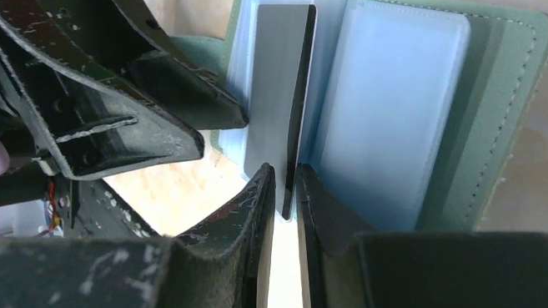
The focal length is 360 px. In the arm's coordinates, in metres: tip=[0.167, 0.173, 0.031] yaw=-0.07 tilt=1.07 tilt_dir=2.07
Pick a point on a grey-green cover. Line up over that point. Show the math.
Grey-green cover: pixel (513, 33)
Where the gripper would land: (286, 169)
Error right in the picture ≈ 0.079 m
Error up in the picture ≈ 0.047 m
Picture right, in the arm's axes = (cos(yaw), sin(yaw)) = (cos(-0.07), sin(-0.07)) = (0.998, -0.070)
Picture up, in the arm's axes = (-sin(yaw), cos(yaw)) = (0.070, 0.998)
Move = error right × picture right + error up × picture up = 0.079 × (0.998, -0.070) + 0.047 × (0.070, 0.998) = (0.082, 0.041) m
New position = tip + move = (0.167, 0.173) + (0.082, 0.041) = (0.249, 0.214) m
Distance to move = √(0.082² + 0.041²) = 0.092 m
Already lined up (within 0.02 m)? 0.092 ≥ 0.02, so no
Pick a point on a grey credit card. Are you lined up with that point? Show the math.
Grey credit card: pixel (284, 31)
Where the gripper would land: (286, 169)
Error right in the picture ≈ 0.000 m
Error up in the picture ≈ 0.056 m
Picture right, in the arm's axes = (cos(yaw), sin(yaw)) = (cos(-0.07), sin(-0.07)) = (0.998, -0.070)
Picture up, in the arm's axes = (-sin(yaw), cos(yaw)) = (0.070, 0.998)
Move = error right × picture right + error up × picture up = 0.000 × (0.998, -0.070) + 0.056 × (0.070, 0.998) = (0.004, 0.056) m
New position = tip + move = (0.167, 0.173) + (0.004, 0.056) = (0.171, 0.229) m
Distance to move = √(0.004² + 0.056²) = 0.056 m
Lined up (within 0.02 m)? 0.056 ≥ 0.02, so no
